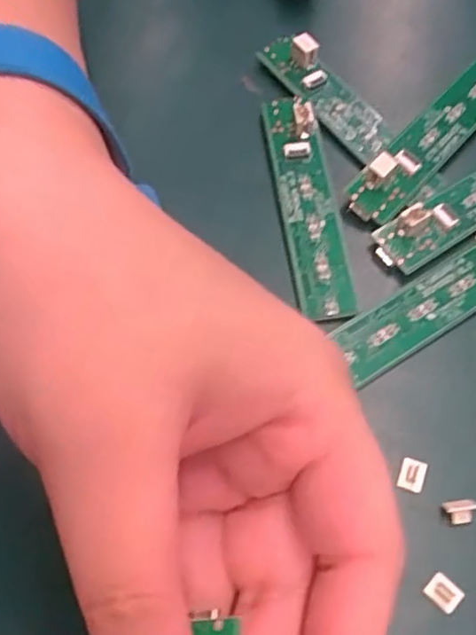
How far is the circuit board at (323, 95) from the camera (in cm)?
22.6
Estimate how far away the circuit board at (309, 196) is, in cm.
20.4
